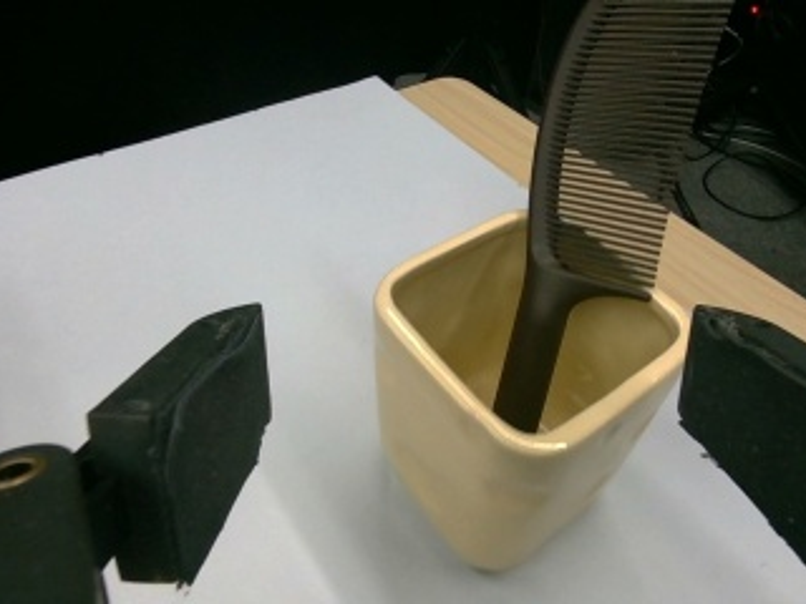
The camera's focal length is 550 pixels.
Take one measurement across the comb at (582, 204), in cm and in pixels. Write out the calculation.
Actual size: about 4.4 cm
Edges: (530, 190), (663, 226)
Size in pixels = sqrt((663 - 530)^2 + (226 - 190)^2) = 138 px
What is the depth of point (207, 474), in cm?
7.1
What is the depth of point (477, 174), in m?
0.42
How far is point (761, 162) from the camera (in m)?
1.63
